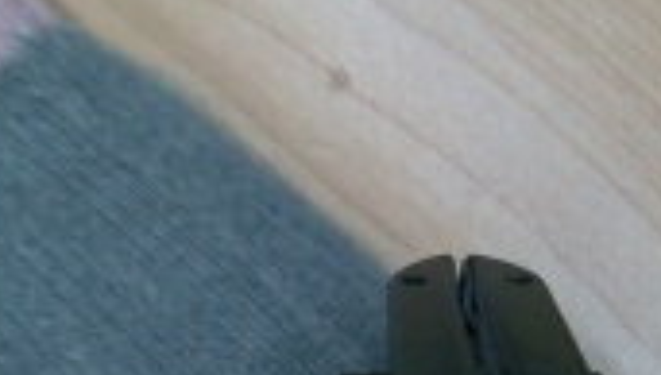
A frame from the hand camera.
The actual distance between the point at (643, 17) and the point at (558, 195) is close to 3.6 centimeters.
The distance between the camera and the point at (160, 9) comes out to 14.3 centimeters.
Of the point at (643, 17) and the point at (226, 264), nearest the camera position is the point at (226, 264).
The point at (311, 129) lies at roughly 13.4 centimeters from the camera.
Looking through the camera, the point at (446, 241) is about 12.7 centimeters away.
The point at (481, 210) appears at a camera distance of 12.8 centimeters.
From the lens, the point at (558, 195) is about 12.9 centimeters away.
